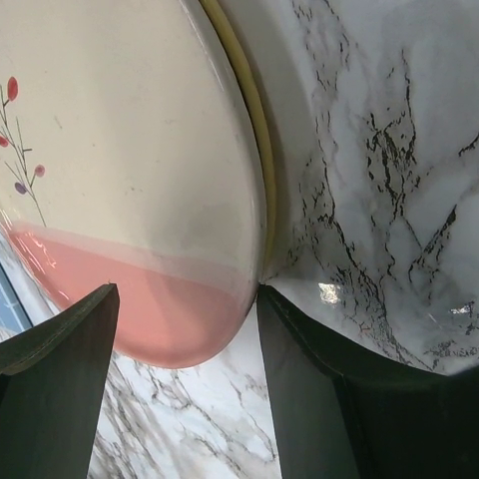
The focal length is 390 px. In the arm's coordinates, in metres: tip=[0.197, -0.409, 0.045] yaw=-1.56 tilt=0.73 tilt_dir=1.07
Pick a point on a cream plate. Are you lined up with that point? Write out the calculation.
Cream plate: at (99, 124)
Spot straight below the gripper: (209, 275)
Offset right in the image ≈ -0.057 m
Offset up in the image ≈ 0.053 m
Image right, in the arm's axes = (cos(yaw), sin(yaw)) = (cos(-1.56), sin(-1.56)) = (0.011, -1.000)
Image up, in the arm's axes = (-sin(yaw), cos(yaw)) = (1.000, 0.011)
Move = offset right * image right + offset up * image up = -0.057 * (0.011, -1.000) + 0.053 * (1.000, 0.011) = (0.052, 0.058) m
Target = tip + move = (0.197, -0.409) + (0.052, 0.058) = (0.249, -0.351) m
Distance to move = sqrt(0.052^2 + 0.058^2) = 0.078 m
Lined up (within 0.02 m)? 0.078 >= 0.02, so no
